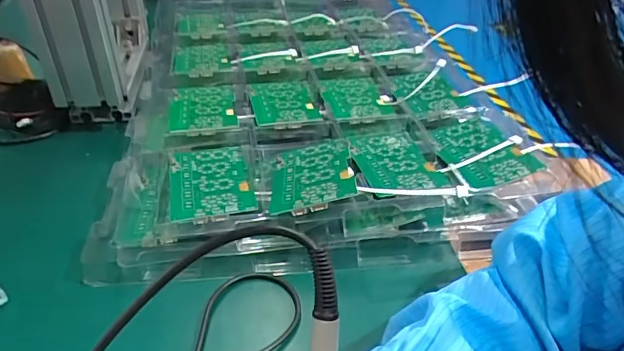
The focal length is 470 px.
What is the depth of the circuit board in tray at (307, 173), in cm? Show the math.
Edges: (271, 191), (354, 172)
Real size ≈ 8.7 cm
Apparent size = √((354 - 271)² + (191 - 172)²) = 85 px
Distance from the camera = focal length · real size / apparent size = 470 · 8.7 / 85 = 48.1 cm
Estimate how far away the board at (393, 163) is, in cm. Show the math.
Edges: (349, 140), (450, 185)
Real size ≈ 12.4 cm
Apparent size = √((450 - 349)² + (185 - 140)²) = 111 px
Distance from the camera = focal length · real size / apparent size = 470 · 12.4 / 111 = 52.5 cm
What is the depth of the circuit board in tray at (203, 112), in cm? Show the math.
Edges: (168, 122), (238, 119)
Real size ≈ 9.1 cm
Apparent size = √((238 - 168)² + (122 - 119)²) = 70 px
Distance from the camera = focal length · real size / apparent size = 470 · 9.1 / 70 = 61.1 cm
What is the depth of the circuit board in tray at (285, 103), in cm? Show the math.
Edges: (251, 109), (315, 104)
Real size ≈ 8.6 cm
Apparent size = √((315 - 251)² + (109 - 104)²) = 64 px
Distance from the camera = focal length · real size / apparent size = 470 · 8.6 / 64 = 63.2 cm
